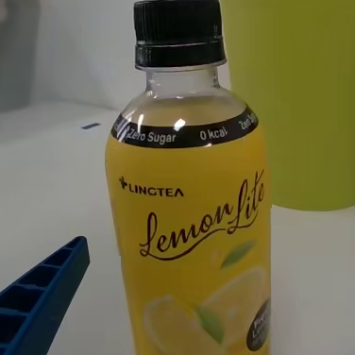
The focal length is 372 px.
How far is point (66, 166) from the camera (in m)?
0.52
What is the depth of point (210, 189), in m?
0.12
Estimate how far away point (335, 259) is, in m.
0.31
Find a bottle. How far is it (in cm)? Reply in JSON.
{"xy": [193, 258], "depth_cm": 12.4}
